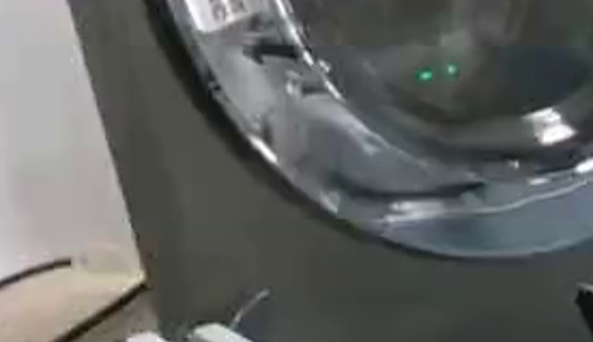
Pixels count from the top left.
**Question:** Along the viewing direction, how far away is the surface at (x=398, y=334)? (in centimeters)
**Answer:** 58.9

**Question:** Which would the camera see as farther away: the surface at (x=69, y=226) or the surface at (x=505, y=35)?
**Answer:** surface at (x=69, y=226)

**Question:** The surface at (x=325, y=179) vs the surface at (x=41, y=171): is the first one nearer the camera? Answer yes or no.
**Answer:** yes

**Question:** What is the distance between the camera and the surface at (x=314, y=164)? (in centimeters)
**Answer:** 51.9

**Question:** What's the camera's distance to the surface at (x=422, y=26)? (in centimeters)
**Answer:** 55.8

